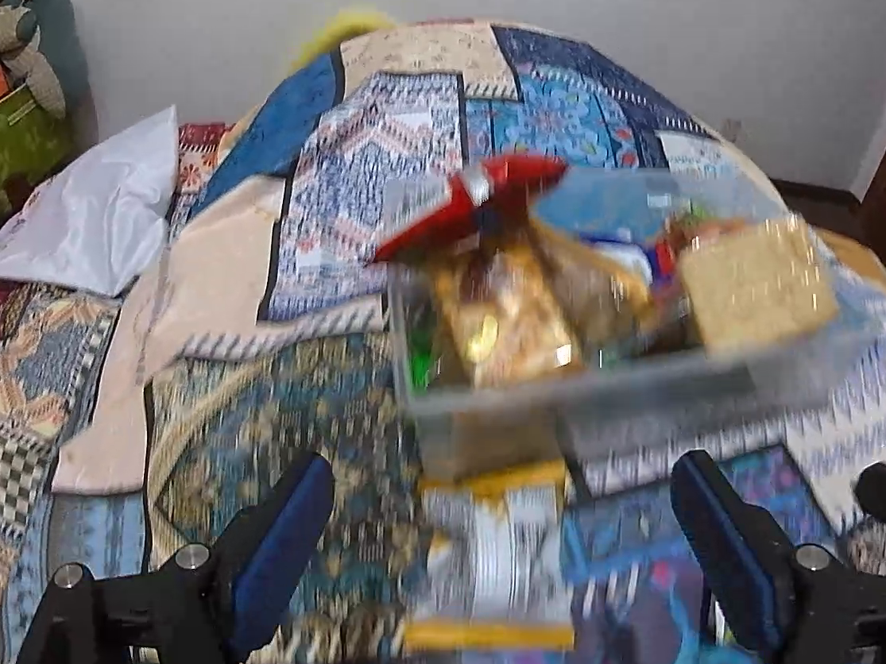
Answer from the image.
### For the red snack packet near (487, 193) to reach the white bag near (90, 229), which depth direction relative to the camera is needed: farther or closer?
farther

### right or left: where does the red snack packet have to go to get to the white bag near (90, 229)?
left

